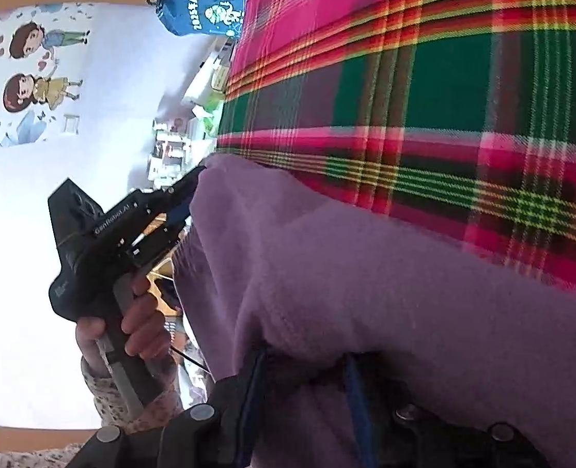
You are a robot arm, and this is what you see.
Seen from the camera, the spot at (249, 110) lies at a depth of 25cm.
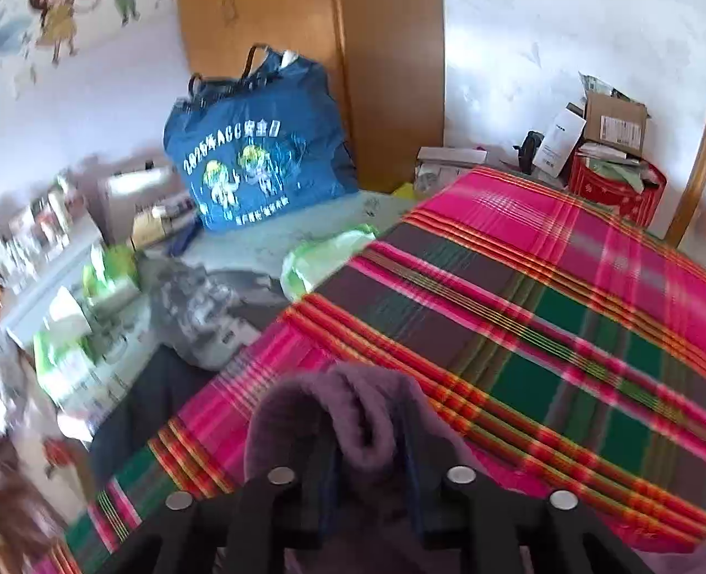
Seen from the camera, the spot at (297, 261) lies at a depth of 40cm.
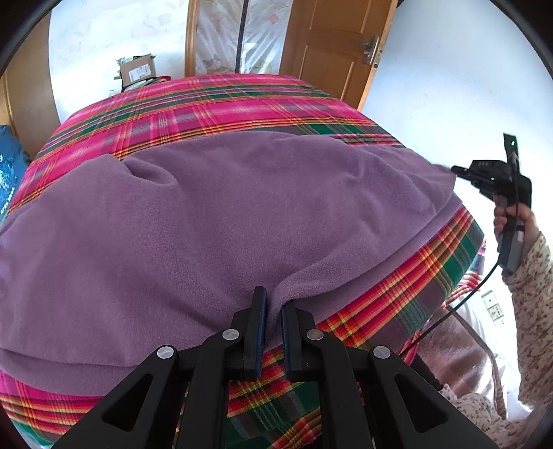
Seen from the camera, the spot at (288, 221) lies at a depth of 15cm.
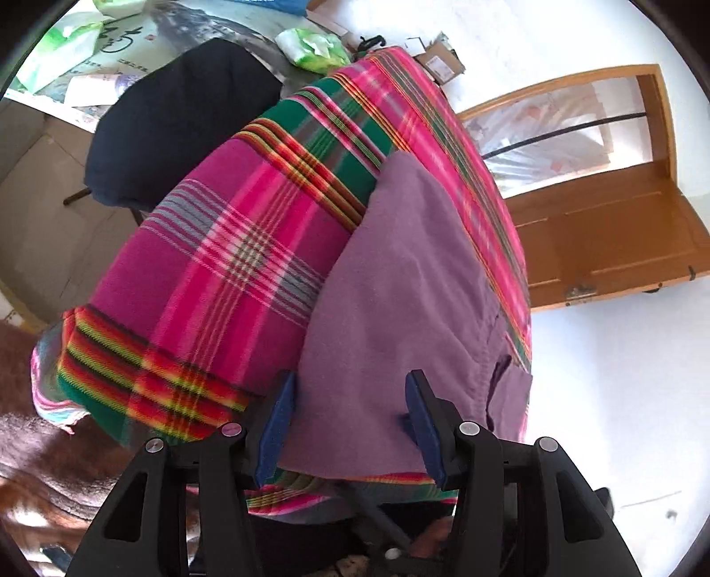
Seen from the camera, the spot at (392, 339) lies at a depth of 15cm.
